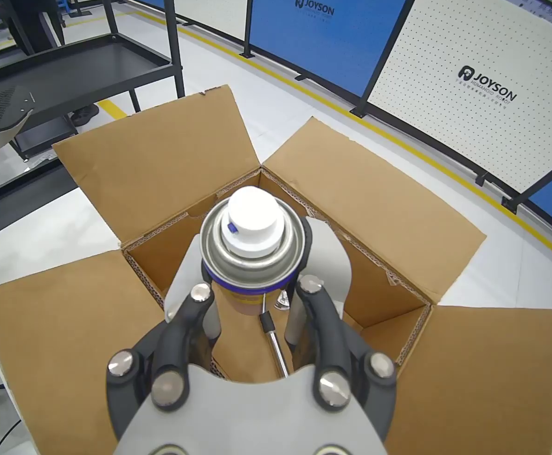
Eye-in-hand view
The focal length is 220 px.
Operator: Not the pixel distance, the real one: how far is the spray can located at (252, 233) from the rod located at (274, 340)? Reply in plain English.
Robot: A straight line from the spray can located at (252, 233) to the rod located at (274, 340) would be 323 millimetres long.
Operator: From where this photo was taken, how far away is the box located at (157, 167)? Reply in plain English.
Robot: The depth of the box located at (157, 167) is 256 millimetres.
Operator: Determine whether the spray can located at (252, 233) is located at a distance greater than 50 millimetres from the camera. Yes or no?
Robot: Yes
